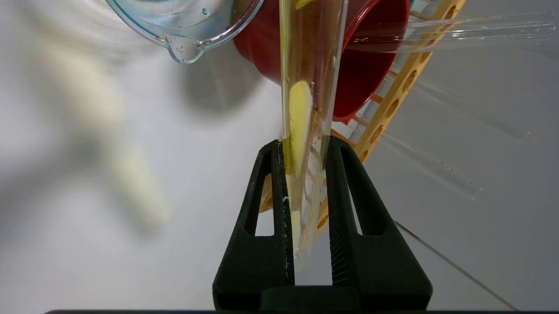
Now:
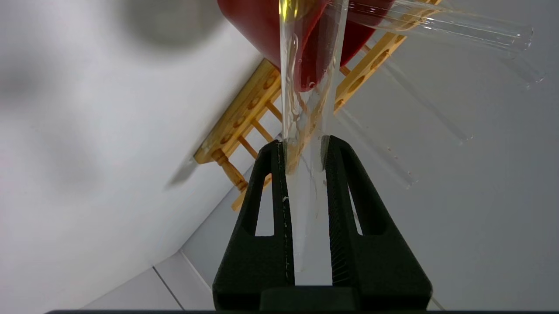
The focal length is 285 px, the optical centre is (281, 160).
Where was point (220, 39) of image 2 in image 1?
[260, 96]
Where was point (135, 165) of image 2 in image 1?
[203, 221]
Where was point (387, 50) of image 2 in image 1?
[414, 71]
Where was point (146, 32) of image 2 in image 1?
[202, 102]
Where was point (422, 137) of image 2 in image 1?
[478, 148]
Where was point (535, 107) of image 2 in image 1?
out of view
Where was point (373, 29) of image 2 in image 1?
[394, 54]
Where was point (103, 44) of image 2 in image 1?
[171, 118]
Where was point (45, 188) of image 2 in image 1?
[134, 249]
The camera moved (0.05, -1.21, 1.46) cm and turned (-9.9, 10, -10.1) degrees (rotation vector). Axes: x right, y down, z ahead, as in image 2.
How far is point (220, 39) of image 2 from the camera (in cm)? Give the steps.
Same point in image 1: (260, 96)
Lens distortion: small
Without the rotation = (260, 96) rotated by (9.9, -10, 10.1) degrees = (224, 32)
Parallax in y = 32 - 39 = -7 px, too small to triangulate
Depth ≈ 22.6 cm
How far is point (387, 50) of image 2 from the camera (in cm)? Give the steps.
Same point in image 1: (414, 71)
Lens distortion: small
Without the rotation = (414, 71) rotated by (9.9, -10, 10.1) degrees = (381, 43)
Parallax in y = 43 - 50 = -7 px, too small to triangulate
Depth ≈ 25.1 cm
